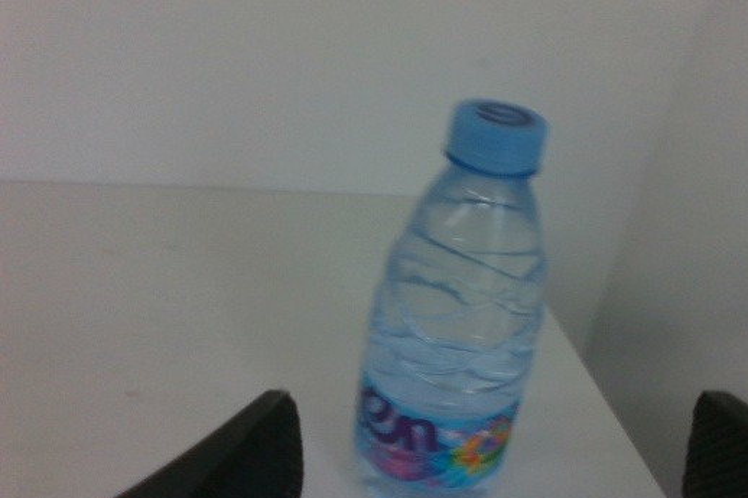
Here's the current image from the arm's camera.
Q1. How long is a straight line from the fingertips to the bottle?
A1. approx. 4.0 in

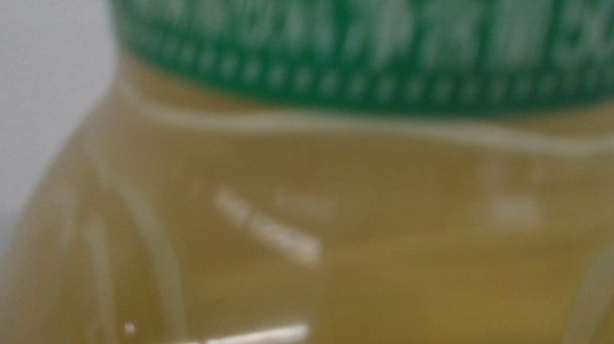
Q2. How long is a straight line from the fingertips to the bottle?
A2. approx. 4.6 in

